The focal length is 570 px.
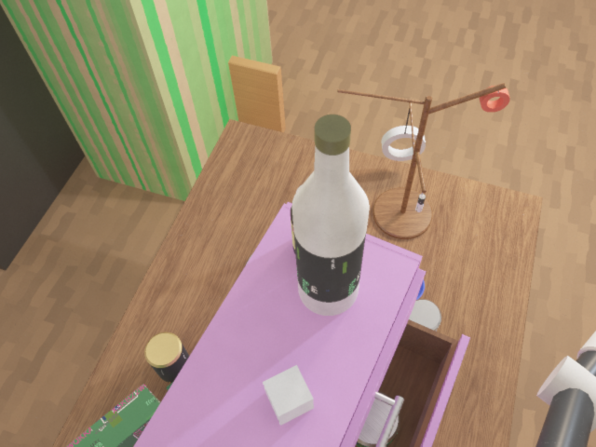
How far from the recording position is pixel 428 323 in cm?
115.1

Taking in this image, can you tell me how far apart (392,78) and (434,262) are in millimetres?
1459

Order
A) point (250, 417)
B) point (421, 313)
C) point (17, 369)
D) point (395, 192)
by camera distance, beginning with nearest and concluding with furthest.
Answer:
1. point (250, 417)
2. point (421, 313)
3. point (395, 192)
4. point (17, 369)

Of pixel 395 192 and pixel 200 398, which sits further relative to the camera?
pixel 395 192

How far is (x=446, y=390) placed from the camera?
784 millimetres

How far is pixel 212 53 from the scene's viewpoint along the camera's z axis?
2.010m

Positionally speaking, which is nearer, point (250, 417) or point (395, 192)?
point (250, 417)

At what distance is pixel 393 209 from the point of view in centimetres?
141.5

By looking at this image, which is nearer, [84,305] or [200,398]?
[200,398]

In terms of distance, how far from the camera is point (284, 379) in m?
0.613

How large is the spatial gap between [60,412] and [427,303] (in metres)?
1.306

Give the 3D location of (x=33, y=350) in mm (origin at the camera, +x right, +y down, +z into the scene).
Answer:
(-890, 430, 1960)

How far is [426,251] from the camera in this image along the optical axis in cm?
136.4

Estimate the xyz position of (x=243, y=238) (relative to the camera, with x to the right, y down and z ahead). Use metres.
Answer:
(-0.133, 0.038, 1.402)

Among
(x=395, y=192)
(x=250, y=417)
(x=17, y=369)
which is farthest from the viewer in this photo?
(x=17, y=369)

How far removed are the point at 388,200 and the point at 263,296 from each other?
0.785 metres

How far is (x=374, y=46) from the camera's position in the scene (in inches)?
106.59

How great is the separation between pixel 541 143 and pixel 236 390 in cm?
210.7

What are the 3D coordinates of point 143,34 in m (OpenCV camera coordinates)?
(-0.418, -0.513, 1.560)

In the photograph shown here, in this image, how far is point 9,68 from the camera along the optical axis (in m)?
1.879

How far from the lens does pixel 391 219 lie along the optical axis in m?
1.401

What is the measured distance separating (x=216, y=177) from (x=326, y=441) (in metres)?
0.989

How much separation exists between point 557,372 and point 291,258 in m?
0.403
